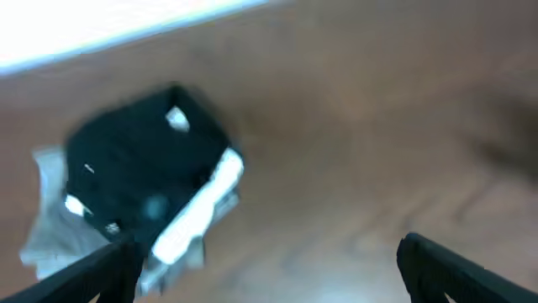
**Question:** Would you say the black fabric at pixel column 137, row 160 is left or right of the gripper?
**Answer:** Left.

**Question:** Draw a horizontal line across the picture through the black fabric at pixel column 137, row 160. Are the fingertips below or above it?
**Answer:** Below.

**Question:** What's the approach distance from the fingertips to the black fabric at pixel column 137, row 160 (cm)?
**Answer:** 26.5 cm.

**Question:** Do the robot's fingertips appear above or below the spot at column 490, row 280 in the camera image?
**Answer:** Above.

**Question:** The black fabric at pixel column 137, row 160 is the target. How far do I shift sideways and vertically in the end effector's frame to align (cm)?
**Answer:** 18.6 cm to the left, 10.5 cm down.

